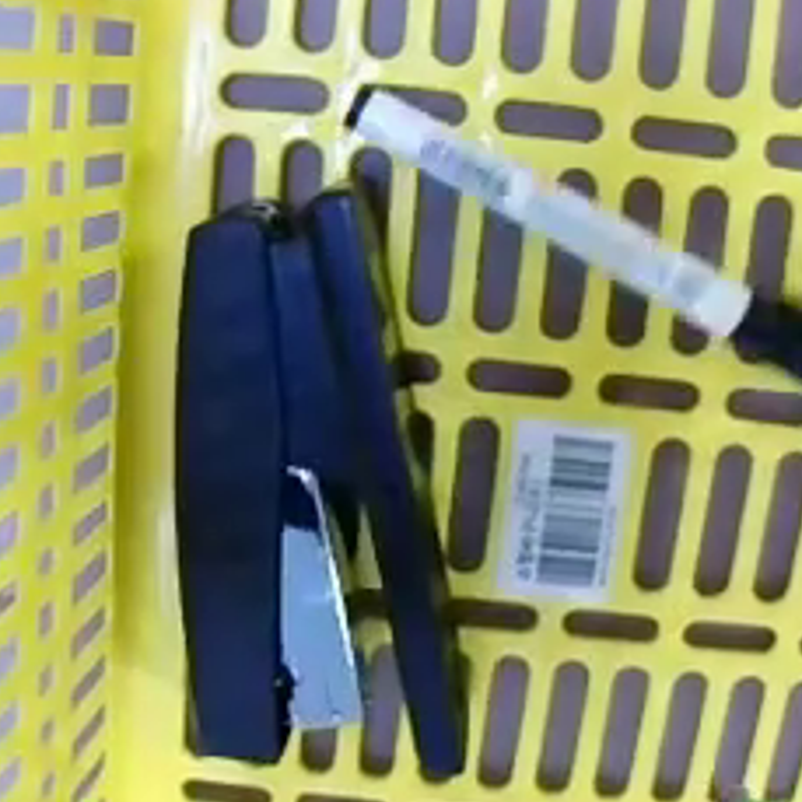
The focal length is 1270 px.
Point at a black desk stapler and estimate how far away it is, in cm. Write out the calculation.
Position in the image: (288, 401)
Endpoints: (176, 503), (421, 480)
Apparent size = √((421 - 176)² + (503 - 480)²) = 246 px
Real size ≈ 4.8 cm
Depth = focal length × real size / apparent size = 1270 × 4.8 / 246 = 24.8 cm
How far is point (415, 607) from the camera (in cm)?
26.0
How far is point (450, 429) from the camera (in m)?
0.264
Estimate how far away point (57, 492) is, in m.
0.233
